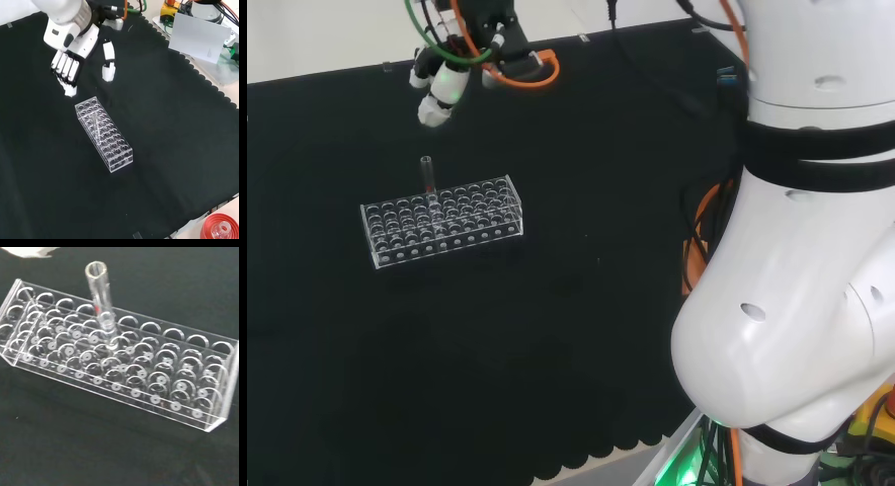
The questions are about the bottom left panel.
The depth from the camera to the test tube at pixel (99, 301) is 27 centimetres.
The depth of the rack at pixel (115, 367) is 37 centimetres.
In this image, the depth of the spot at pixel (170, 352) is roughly 36 centimetres.
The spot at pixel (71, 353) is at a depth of 38 centimetres.
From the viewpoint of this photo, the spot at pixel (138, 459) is 33 centimetres away.
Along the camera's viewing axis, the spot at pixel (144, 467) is 33 centimetres out.
